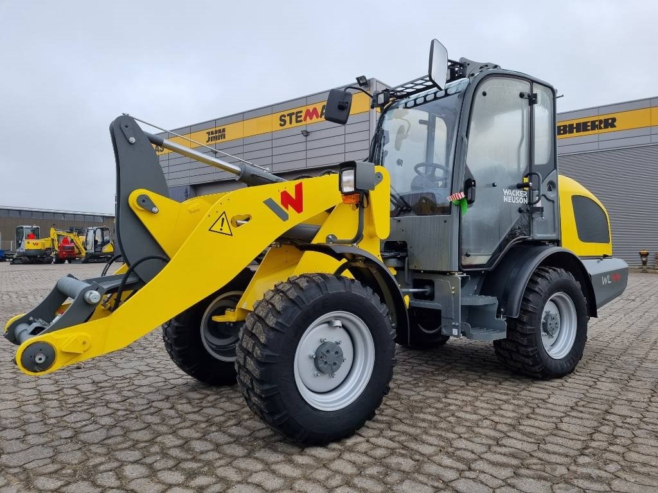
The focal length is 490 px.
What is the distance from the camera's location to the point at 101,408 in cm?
365

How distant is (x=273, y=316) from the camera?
108 inches

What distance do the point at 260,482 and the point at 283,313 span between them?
87 cm

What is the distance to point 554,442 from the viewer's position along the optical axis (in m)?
3.00

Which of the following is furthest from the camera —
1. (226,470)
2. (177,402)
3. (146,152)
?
(177,402)

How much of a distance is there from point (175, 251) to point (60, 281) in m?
0.77

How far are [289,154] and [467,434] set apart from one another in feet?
61.0

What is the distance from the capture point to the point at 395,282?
347 centimetres

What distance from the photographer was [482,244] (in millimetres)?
4273

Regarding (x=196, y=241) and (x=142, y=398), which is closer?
(x=196, y=241)

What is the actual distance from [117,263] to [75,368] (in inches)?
52.4

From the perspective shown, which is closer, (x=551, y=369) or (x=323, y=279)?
(x=323, y=279)

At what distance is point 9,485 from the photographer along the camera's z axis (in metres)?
2.46

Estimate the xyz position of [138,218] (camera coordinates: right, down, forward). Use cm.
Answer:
(-119, -17, 305)

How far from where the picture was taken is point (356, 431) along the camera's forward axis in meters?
3.09

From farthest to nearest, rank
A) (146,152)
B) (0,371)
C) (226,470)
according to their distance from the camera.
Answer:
(0,371) → (146,152) → (226,470)

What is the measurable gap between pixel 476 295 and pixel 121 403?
3032 mm

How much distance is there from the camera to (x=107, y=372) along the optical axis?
4.76m

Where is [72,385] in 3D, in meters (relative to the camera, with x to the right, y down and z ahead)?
(-2.25, 1.22, 4.29)

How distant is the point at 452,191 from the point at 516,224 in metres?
0.88

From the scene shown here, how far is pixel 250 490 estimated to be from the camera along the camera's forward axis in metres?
2.38

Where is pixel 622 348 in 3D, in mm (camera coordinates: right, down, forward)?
(3488, 1219, 5812)

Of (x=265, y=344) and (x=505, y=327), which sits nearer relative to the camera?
(x=265, y=344)
